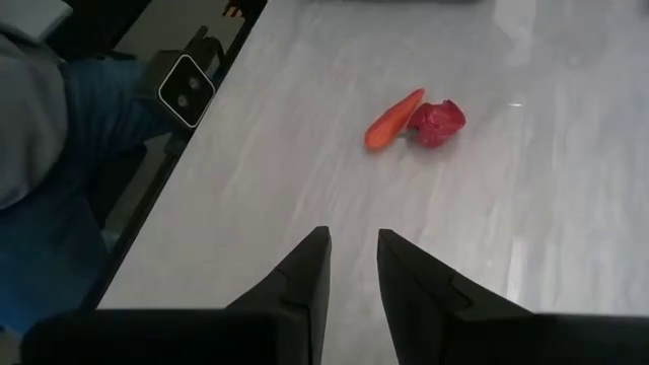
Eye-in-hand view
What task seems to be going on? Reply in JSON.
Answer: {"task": "picking up small items from a table with a gripper"}
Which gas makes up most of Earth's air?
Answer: Nitrogen
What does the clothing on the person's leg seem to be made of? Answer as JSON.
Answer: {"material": "fabric, possibly denim"}
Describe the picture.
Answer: A black two-fingered gripper faces a pale tabletop with an orange-red carrot-like item and a wrinkled red pepper-like item, while a person in blue trousers sits at the left.
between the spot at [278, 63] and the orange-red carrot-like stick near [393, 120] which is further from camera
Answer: The spot at [278, 63]
